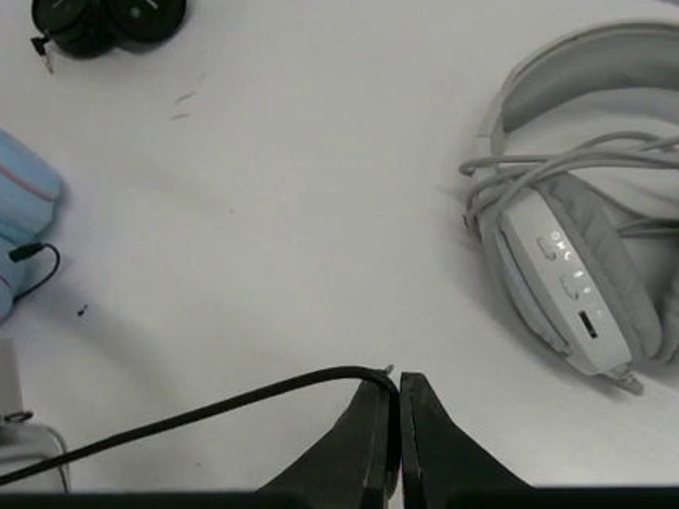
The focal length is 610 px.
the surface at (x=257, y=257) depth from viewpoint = 41.7 cm
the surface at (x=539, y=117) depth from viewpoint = 40.4 cm
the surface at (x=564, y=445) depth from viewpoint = 32.1 cm
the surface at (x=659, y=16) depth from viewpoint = 41.6 cm
